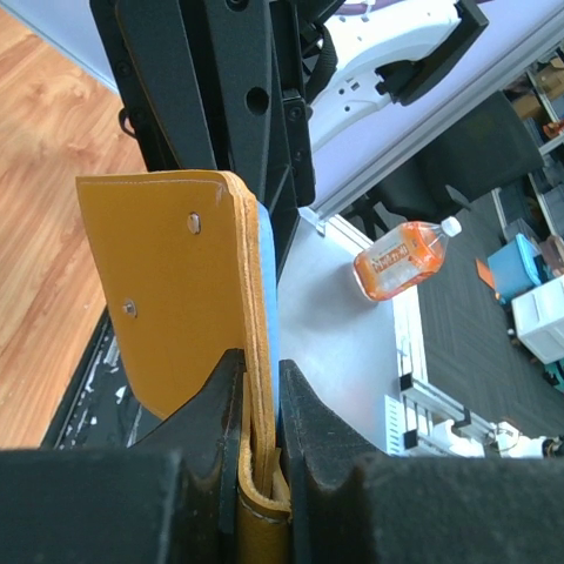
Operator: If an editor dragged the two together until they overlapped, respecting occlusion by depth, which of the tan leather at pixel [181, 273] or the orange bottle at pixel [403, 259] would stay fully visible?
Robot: the tan leather
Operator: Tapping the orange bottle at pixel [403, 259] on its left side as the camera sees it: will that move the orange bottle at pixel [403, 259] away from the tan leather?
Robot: yes
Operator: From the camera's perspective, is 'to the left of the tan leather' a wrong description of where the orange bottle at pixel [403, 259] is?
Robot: yes
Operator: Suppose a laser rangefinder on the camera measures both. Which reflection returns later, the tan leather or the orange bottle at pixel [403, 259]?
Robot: the orange bottle
